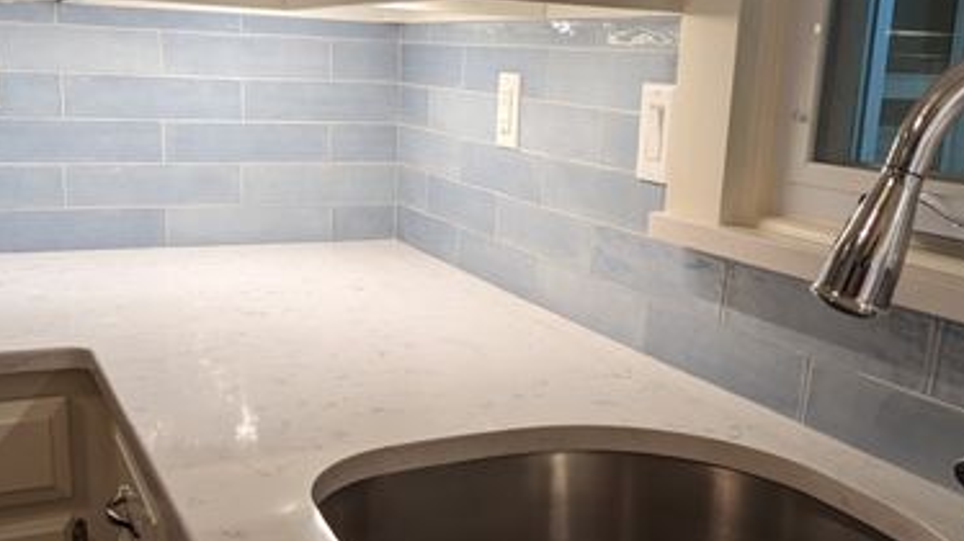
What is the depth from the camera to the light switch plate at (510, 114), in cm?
170.7
